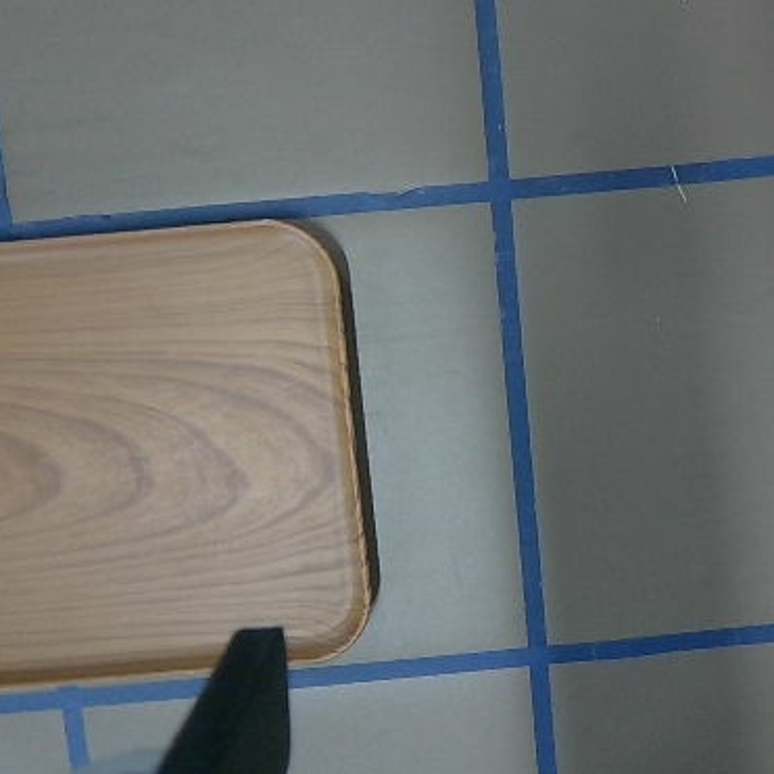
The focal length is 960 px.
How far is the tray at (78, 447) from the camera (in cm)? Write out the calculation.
Physical size ≈ 22.5 cm
Edge pixels: (69, 239), (104, 676)
Apparent size = √((104 - 69)² + (676 - 239)²) = 438 px
Depth = focal length × physical size / apparent size = 960 × 22.5 / 438 = 49.3 cm
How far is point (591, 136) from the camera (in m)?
0.47
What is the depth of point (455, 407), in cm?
48.5
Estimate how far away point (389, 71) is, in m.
0.47
